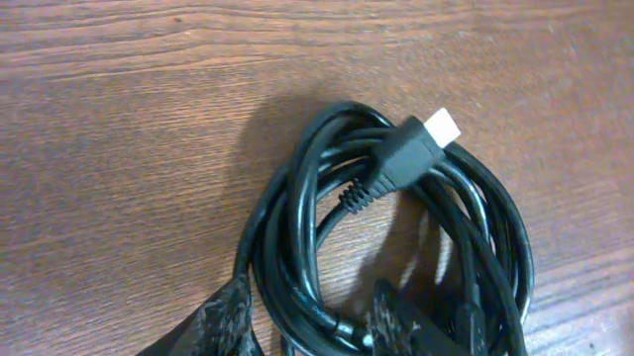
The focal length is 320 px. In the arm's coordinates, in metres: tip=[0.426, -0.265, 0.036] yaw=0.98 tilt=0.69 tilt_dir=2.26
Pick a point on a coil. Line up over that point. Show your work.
Coil: at (296, 258)
Going straight down, the gripper lands at: (302, 284)
Offset right in the picture ~ -0.003 m
Offset up in the picture ~ 0.009 m
Picture right, in the arm's axes = (cos(yaw), sin(yaw)) = (cos(0.98), sin(0.98)) = (0.557, 0.830)
Picture up, in the arm's axes = (-sin(yaw), cos(yaw)) = (-0.830, 0.557)
Move = offset right * picture right + offset up * picture up = -0.003 * (0.557, 0.830) + 0.009 * (-0.830, 0.557) = (-0.009, 0.003) m
Target = tip + move = (0.426, -0.265) + (-0.009, 0.003) = (0.417, -0.262) m
Length of the move = sqrt((-0.009)**2 + 0.003**2) = 0.009 m
Lined up to begin with (within 0.02 m)? 0.009 < 0.02, so yes
